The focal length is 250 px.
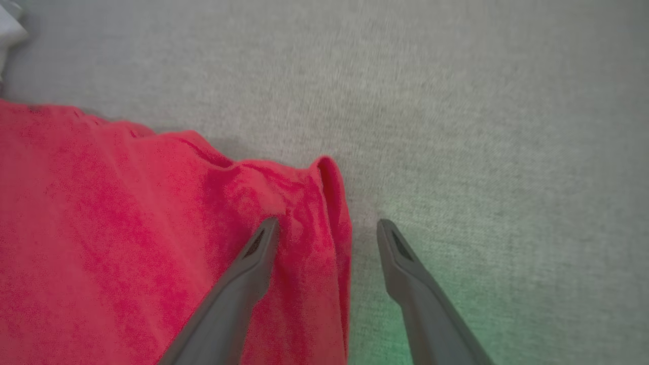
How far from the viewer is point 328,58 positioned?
0.145 m

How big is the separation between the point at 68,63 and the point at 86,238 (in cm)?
13.4

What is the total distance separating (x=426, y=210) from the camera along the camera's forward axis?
0.114 metres

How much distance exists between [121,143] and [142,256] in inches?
2.29

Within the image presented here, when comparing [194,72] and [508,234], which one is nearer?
[508,234]

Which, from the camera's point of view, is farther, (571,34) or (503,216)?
(571,34)

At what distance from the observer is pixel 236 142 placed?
13.0 cm

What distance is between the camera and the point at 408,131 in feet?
0.413

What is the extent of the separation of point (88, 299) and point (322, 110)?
0.139m

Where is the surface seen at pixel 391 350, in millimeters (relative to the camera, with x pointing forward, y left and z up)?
(99, -27, -68)

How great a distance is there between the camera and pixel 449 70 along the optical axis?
0.138m

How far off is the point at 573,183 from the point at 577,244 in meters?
0.029

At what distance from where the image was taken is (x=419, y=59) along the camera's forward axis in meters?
0.142

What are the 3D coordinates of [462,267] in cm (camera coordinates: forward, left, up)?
(10.6, -6.0, -3.7)

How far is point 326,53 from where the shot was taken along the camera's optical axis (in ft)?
0.480

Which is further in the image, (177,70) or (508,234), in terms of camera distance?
(177,70)

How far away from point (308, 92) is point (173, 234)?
3.84 inches

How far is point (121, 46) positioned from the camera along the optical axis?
0.163 metres

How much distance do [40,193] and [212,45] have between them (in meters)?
0.124

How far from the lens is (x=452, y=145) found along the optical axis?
122 mm

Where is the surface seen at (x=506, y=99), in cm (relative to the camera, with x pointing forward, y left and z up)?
(13.0, -9.8, 4.4)
